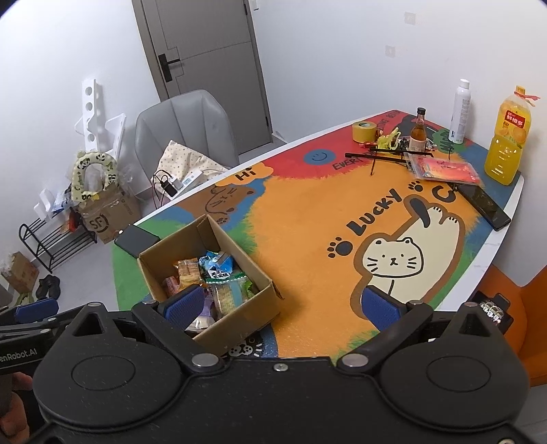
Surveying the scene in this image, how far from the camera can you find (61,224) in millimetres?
1608

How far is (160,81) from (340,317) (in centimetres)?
199.0

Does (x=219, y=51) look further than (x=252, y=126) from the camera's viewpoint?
No

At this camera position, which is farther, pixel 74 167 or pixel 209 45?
pixel 209 45

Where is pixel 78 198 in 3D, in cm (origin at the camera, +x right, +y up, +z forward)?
(-143.6, 19.5, 138.3)

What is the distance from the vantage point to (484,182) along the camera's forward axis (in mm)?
551

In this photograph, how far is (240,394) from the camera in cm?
4.5

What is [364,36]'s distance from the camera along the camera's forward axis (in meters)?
0.902

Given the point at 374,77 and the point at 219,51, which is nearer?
the point at 374,77

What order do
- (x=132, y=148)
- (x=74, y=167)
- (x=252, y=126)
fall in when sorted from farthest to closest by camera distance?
(x=252, y=126)
(x=132, y=148)
(x=74, y=167)

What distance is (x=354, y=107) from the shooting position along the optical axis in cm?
124.3

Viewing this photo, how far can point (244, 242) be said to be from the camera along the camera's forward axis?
529mm

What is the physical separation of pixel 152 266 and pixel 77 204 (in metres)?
1.626

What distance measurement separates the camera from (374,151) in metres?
0.708

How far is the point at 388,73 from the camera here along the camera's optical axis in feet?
3.029

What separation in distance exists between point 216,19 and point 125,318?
219.3 cm

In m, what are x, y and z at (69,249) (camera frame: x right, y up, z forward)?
(-1.883, -0.209, 1.684)

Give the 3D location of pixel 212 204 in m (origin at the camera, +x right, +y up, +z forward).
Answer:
(-0.175, 0.055, 0.641)

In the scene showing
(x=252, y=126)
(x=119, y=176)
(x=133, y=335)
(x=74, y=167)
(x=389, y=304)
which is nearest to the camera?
(x=133, y=335)

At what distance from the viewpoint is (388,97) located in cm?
100.7

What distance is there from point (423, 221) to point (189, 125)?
1.085 m

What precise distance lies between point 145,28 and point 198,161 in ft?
4.193

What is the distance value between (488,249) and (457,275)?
11.8 centimetres
